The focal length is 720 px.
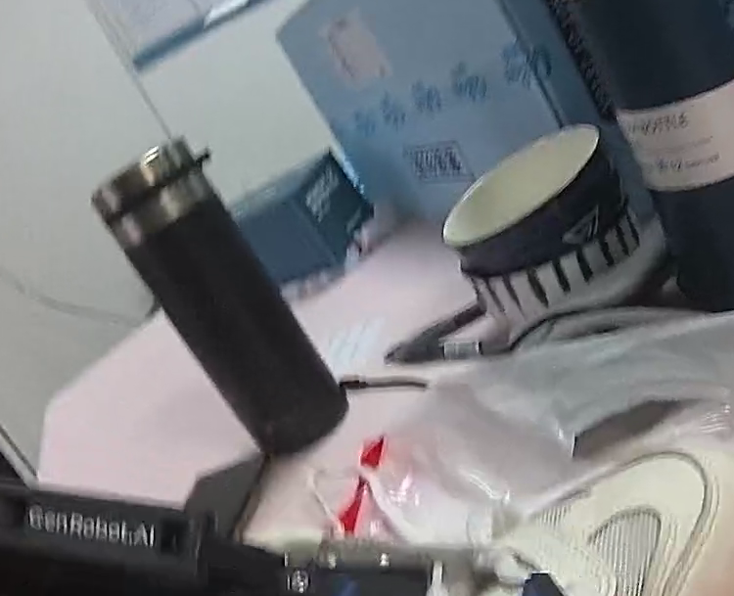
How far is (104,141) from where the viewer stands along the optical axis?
6.780 feet

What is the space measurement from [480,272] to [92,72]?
6.445 ft

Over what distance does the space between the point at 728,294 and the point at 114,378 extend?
0.87m

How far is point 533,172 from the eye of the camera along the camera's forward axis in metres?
0.46

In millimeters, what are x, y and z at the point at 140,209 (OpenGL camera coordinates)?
(-135, 55, -423)

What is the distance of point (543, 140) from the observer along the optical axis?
0.47 m

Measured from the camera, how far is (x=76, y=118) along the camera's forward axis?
2.02 metres

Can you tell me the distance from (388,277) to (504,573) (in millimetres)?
527

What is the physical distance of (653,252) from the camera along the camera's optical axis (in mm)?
374

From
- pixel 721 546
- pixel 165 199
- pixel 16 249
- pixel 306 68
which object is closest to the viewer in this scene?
pixel 721 546

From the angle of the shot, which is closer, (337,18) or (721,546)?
(721,546)

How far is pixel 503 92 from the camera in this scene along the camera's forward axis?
0.52 metres

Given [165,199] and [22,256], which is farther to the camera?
[22,256]

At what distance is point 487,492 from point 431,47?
39.1cm

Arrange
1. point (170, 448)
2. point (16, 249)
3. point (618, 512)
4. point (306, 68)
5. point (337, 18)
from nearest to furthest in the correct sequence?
point (618, 512) → point (170, 448) → point (337, 18) → point (306, 68) → point (16, 249)

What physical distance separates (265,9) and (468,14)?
76.10 inches

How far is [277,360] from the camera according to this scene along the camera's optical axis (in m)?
0.45

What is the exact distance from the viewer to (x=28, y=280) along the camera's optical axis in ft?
6.53

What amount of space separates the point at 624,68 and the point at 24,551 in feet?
0.95

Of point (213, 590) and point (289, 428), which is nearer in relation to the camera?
point (213, 590)

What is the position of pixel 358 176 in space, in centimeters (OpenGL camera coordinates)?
(-1.2, 15.3, -91.4)

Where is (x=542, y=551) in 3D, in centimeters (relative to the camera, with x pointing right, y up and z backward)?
(4.9, -7.0, -19.1)

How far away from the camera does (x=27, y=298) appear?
199.0cm
